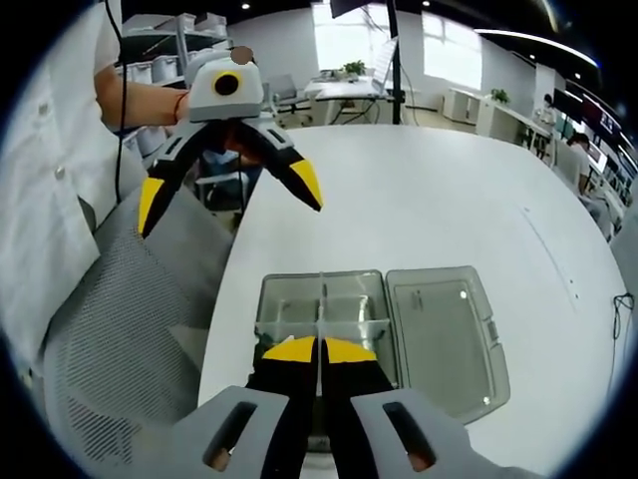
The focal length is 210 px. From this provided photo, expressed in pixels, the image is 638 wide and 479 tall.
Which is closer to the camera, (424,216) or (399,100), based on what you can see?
(424,216)

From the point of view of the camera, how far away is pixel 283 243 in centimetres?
29.4

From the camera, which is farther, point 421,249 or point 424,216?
point 424,216

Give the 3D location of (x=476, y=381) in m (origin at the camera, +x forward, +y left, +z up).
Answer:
(0.122, -0.145, -0.127)

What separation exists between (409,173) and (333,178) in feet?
0.531

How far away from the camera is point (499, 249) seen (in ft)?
0.792

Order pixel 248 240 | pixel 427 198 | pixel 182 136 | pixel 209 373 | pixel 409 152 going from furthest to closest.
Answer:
pixel 409 152 > pixel 427 198 > pixel 248 240 > pixel 209 373 > pixel 182 136

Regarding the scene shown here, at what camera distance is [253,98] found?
165mm

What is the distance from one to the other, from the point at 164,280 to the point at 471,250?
41.5cm

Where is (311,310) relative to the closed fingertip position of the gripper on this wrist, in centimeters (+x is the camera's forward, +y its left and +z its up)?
(9.5, 1.3, -1.1)

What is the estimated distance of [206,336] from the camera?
0.233m

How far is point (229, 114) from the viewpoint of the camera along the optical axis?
0.564ft

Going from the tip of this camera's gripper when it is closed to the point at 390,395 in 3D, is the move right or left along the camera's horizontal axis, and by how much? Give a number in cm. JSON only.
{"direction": "right", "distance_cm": 2.0}

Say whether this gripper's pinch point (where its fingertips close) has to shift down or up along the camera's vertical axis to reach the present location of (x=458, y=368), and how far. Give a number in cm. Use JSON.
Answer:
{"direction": "down", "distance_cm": 5.2}

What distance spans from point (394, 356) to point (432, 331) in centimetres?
5.0

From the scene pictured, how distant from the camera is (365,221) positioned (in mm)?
310

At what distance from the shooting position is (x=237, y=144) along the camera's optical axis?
214 mm

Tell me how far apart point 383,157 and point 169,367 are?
0.555 meters

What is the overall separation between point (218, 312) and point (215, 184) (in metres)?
1.047

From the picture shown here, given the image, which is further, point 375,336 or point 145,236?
point 375,336

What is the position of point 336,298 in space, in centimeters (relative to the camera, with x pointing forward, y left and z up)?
(22.5, -1.8, -6.0)

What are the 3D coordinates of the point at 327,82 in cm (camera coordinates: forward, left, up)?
(221.5, -10.4, 216.3)

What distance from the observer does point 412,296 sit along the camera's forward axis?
191 mm

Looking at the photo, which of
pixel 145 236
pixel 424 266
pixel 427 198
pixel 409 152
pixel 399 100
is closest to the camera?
pixel 145 236

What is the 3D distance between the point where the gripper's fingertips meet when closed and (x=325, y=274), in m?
0.083

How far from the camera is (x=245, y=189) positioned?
0.898 metres

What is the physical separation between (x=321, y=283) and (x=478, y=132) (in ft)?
13.633
